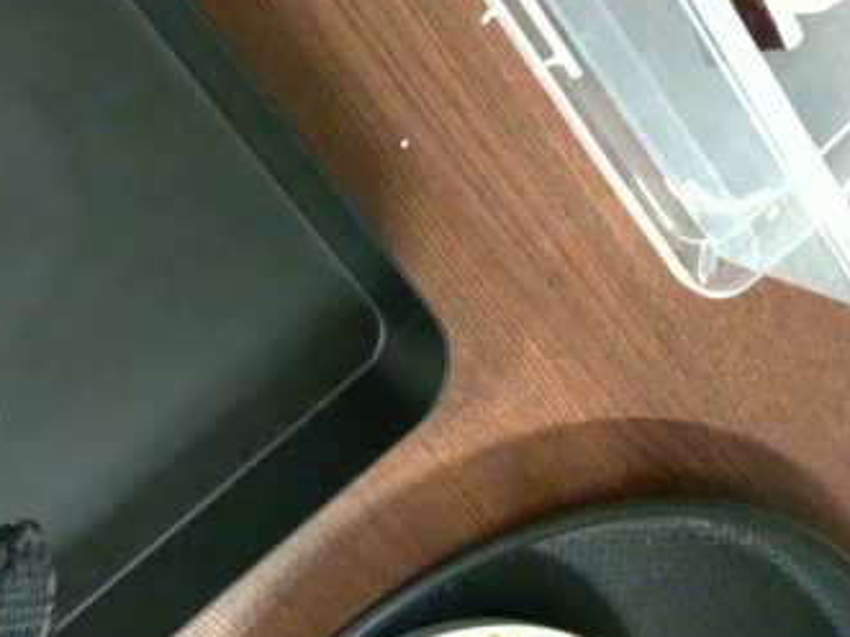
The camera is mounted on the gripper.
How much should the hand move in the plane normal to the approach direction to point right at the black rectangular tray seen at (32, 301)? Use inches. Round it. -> left 5, down 2
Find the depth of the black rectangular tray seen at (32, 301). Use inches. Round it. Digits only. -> 10
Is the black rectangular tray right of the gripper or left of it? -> left
